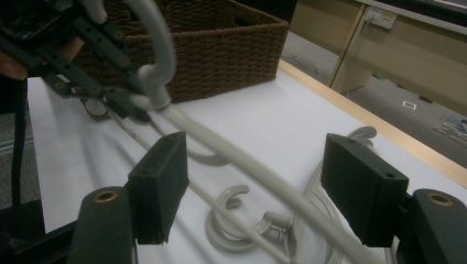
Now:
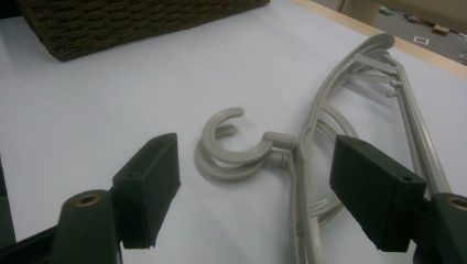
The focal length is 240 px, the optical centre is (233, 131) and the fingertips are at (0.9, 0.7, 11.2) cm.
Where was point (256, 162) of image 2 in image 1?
[257, 237]
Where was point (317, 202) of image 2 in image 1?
out of view
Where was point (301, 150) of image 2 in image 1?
[294, 232]
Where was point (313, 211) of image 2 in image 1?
out of view
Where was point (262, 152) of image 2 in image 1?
[263, 230]
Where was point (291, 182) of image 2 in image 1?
[284, 257]
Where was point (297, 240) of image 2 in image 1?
out of view
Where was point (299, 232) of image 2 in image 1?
out of view
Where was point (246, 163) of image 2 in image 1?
[249, 237]
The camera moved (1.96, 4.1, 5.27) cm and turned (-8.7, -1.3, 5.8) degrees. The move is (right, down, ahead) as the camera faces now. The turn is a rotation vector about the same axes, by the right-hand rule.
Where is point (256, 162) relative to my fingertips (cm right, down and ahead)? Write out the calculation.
In image 1: (257, 237)
Lens distortion: small
With the camera's turn undone = (257, 237) rotated by (8.7, 1.3, -5.8) degrees = (269, 193)
Shift in y = 193 - 162 = 31 px
Pixels from centre = 193 - 131 = 62 px
Depth = (focal length × move down - pixels from centre × move ahead) / shift = (240 × 4.1 - 62 × 5.27) / 31 = (984 - 326.74) / 31 = 657.26 / 31 = 21.2 cm
Right of the camera = (x - centre x) × depth / focal length = (256 - 233) × 21.2 / 240 = 2.0 cm
Down from the camera = (y - centre y) × depth / focal length = (162 - 131) × 21.2 / 240 = 2.7 cm
Offset = (right, down, depth) - fingertips = (2.0, 2.7, 21.2) - (0.9, 0.7, 11.2) = (1.1, 2.0, 10.0) cm
Between the fingers? no
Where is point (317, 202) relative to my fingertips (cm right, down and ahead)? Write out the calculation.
In image 1: out of view, so can't triangulate
Depth ≈ 16.9 cm
Right of the camera = (x - centre x) × depth / focal length = (317 - 233) × 16.9 / 240 = 5.9 cm
Down from the camera = (y - centre y) × depth / focal length = (202 - 131) × 16.9 / 240 = 5.0 cm
Offset = (right, down, depth) - fingertips = (5.9, 5.0, 16.9) - (0.9, 0.7, 11.2) = (5.0, 4.3, 5.7) cm
Between the fingers? no
